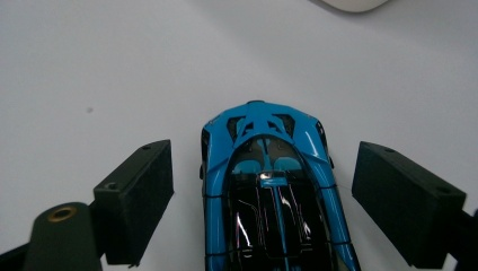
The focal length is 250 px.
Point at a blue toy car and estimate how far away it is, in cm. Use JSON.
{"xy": [276, 224], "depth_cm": 10.0}
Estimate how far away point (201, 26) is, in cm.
21.7
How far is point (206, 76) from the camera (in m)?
0.18
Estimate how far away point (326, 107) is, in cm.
16.8
